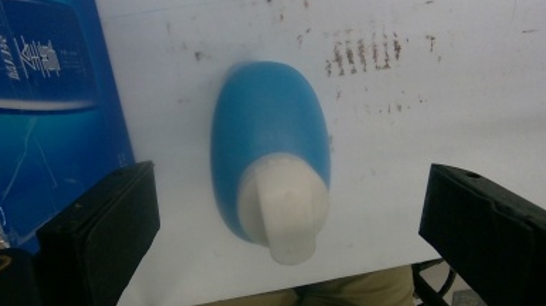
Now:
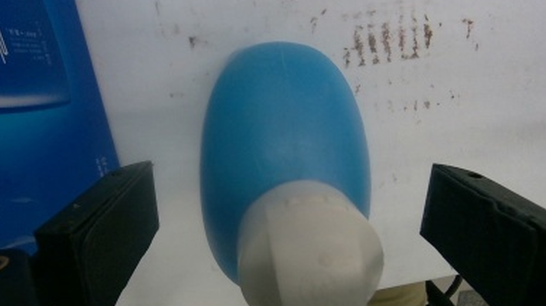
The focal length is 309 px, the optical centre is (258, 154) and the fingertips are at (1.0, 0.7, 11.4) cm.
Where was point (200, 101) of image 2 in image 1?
[205, 106]
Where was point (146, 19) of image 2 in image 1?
[159, 37]
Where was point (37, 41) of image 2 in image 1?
[77, 59]
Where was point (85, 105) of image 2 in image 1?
[109, 109]
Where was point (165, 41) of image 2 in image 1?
[175, 56]
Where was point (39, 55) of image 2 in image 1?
[79, 70]
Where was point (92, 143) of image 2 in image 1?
[115, 141]
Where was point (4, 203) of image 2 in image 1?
[61, 181]
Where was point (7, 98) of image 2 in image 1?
[60, 103]
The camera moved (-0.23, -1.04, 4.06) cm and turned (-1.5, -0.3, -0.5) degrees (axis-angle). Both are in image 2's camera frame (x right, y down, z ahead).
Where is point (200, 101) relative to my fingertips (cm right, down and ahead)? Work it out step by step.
Same point in image 1: (205, 106)
Lens distortion: small
Without the rotation = (205, 106) rotated by (1.5, 0.3, 0.5) degrees = (207, 97)
Disparity in x = 207 - 200 = 7 px, too small to triangulate
Depth by eye ≈ 23.9 cm
Right of the camera = (x - centre x) * depth / focal length = (200 - 258) * 23.9 / 309 = -4.5 cm
Down from the camera = (y - centre y) * depth / focal length = (101 - 154) * 23.9 / 309 = -4.1 cm
Offset = (right, down, depth) - fingertips = (-4.5, -4.1, 23.9) - (1.0, 0.7, 11.4) = (-5.5, -4.8, 12.5) cm
Would the fingertips close on that exact spot? no
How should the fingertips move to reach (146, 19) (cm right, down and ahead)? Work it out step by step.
Same point in image 1: (159, 37)
Lens distortion: small
Without the rotation = (159, 37) rotated by (1.5, 0.3, 0.5) degrees = (161, 27)
Disparity in x = 161 - 146 = 15 px
Pixels from centre = 161 - 258 = -97 px
Depth = (focal length * move right - pixels from centre * move ahead) / disparity = (309 * (-0.23) - (-97) * 4.06) / 15 = (-71.07 - (-393.82)) / 15 = 322.75 / 15 = 21.5 cm
Right of the camera = (x - centre x) * depth / focal length = (146 - 258) * 21.5 / 309 = -7.8 cm
Down from the camera = (y - centre y) * depth / focal length = (19 - 154) * 21.5 / 309 = -9.4 cm
Offset = (right, down, depth) - fingertips = (-7.8, -9.4, 21.5) - (1.0, 0.7, 11.4) = (-8.8, -10.1, 10.1) cm
Would the fingertips close on that exact spot? no
